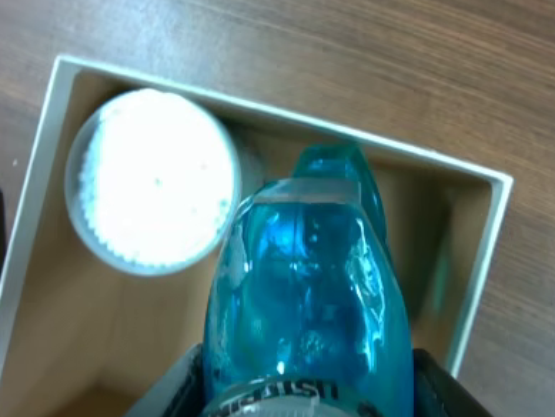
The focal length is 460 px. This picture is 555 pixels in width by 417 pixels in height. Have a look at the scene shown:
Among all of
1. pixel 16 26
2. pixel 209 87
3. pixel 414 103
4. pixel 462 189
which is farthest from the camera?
pixel 16 26

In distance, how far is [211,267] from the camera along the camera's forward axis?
290mm

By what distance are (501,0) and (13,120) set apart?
0.314m

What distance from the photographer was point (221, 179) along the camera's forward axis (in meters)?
0.202

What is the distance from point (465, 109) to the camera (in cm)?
25.8

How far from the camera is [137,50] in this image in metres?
0.297

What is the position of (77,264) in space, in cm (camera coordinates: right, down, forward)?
(-9.9, 2.8, 24.1)

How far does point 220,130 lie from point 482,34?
16.6cm

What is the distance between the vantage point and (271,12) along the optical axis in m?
0.279

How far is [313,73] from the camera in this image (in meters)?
0.275

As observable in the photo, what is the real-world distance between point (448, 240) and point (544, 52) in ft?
0.396

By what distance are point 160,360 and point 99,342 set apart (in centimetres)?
3.8

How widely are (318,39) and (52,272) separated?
7.47 inches

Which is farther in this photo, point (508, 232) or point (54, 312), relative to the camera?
point (508, 232)

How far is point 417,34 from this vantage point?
0.262 metres

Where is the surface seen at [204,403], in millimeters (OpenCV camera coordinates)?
(-12, 33, 81)

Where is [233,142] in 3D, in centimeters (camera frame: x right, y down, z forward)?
(-1.9, -2.9, 20.3)

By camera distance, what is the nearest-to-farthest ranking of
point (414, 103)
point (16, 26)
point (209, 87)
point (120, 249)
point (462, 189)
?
point (120, 249) < point (462, 189) < point (414, 103) < point (209, 87) < point (16, 26)

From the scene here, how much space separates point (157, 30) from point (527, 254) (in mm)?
261

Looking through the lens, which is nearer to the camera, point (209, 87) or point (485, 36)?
point (485, 36)

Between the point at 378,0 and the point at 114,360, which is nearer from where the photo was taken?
the point at 378,0

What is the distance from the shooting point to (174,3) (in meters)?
0.292

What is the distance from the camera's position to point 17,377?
0.215m
